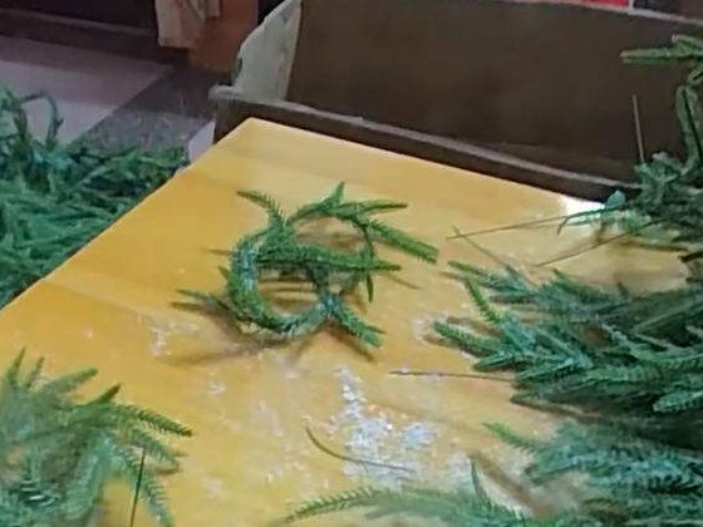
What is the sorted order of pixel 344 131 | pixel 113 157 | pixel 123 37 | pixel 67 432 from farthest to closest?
pixel 123 37, pixel 113 157, pixel 344 131, pixel 67 432

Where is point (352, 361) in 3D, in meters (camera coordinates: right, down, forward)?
(0.000, 0.060, 0.481)

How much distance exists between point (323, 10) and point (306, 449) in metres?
0.900

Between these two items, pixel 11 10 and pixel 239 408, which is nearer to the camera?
pixel 239 408

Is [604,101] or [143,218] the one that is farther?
[604,101]

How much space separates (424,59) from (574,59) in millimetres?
223

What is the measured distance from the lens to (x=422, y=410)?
448 mm

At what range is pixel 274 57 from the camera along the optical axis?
1036 mm

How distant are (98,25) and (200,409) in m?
2.332

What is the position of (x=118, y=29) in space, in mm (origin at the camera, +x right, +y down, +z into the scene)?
(-743, -747, 2506)

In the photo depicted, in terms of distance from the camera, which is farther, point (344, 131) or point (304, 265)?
point (344, 131)

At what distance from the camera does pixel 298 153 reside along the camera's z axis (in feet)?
2.267

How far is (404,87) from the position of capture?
129.6cm

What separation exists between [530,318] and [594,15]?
724 millimetres

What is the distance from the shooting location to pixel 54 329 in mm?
478

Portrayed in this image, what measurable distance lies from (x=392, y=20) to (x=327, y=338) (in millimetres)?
797

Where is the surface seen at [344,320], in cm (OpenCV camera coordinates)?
(-0.4, 3.6, 50.1)

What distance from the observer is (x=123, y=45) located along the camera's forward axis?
2.415m

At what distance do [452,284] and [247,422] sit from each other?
0.614 ft

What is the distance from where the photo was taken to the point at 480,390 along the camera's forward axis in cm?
47.1

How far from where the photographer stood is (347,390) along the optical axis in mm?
459

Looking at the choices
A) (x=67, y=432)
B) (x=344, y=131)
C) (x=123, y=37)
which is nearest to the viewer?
(x=67, y=432)

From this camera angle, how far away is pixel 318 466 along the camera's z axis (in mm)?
412
